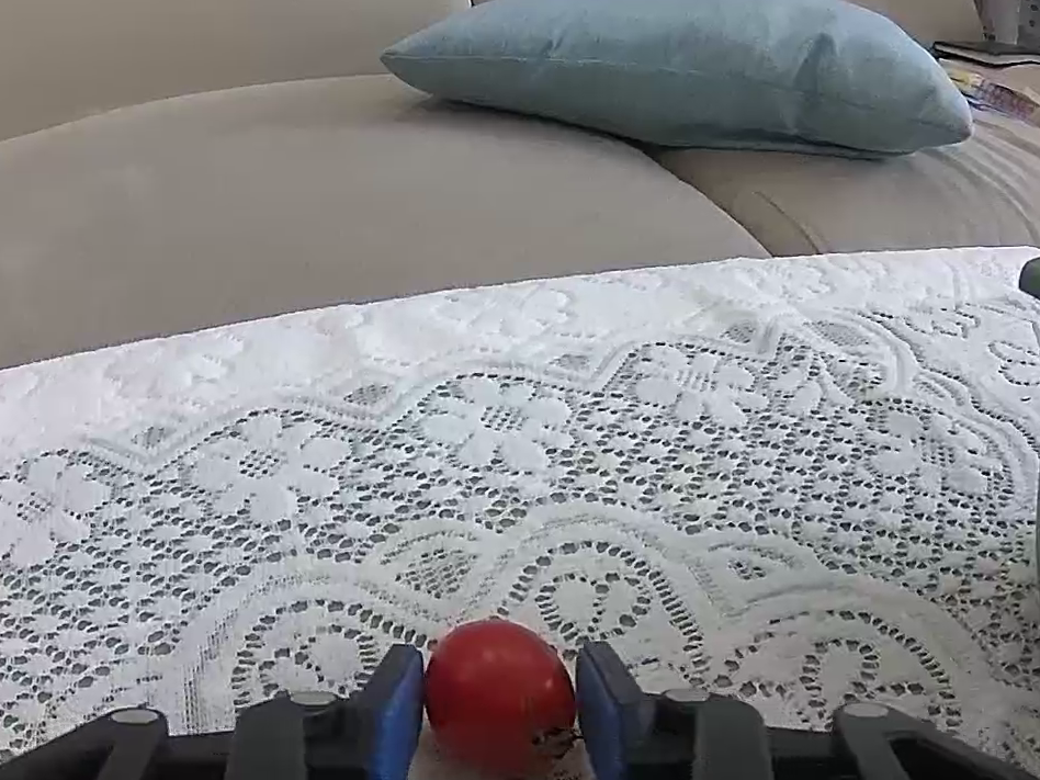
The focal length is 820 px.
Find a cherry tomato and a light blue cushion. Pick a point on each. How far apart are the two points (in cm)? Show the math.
Cherry tomato: pixel (498, 693), depth ~ 14.7 cm
Light blue cushion: pixel (669, 59), depth ~ 53.4 cm
Offset across the image ~ 36.0 cm
Depth offset = 53.4 - 14.7 = 38.7 cm
Distance = sqrt(offset across the image**2 + depth offset**2) = sqrt(36.0**2 + 38.7**2) = 52.9 cm
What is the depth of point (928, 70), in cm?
50.8
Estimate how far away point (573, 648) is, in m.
0.187
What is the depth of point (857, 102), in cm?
51.6
